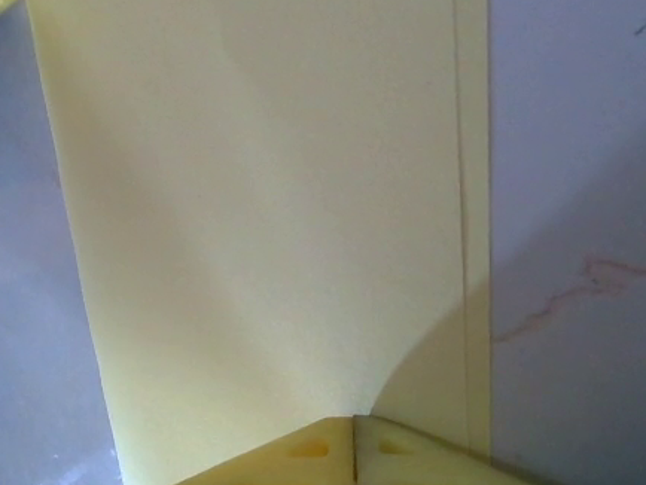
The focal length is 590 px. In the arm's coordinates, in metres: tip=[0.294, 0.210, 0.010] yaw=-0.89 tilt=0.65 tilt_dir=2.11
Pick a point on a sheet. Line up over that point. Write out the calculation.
Sheet: pixel (262, 179)
Where the gripper would land: (358, 446)
Offset right in the picture ≈ -0.017 m
Offset up in the picture ≈ 0.042 m
Picture right, in the arm's axes = (cos(yaw), sin(yaw)) = (cos(-0.89), sin(-0.89)) = (0.629, -0.777)
Picture up, in the arm's axes = (-sin(yaw), cos(yaw)) = (0.777, 0.629)
Move = offset right × picture right + offset up × picture up = -0.017 × (0.629, -0.777) + 0.042 × (0.777, 0.629) = (0.022, 0.040) m
New position = tip + move = (0.294, 0.210) + (0.022, 0.040) = (0.316, 0.250) m
Distance to move = √(0.022² + 0.040²) = 0.046 m
Lined up to begin with (within 0.02 m)? 0.046 ≥ 0.02, so no
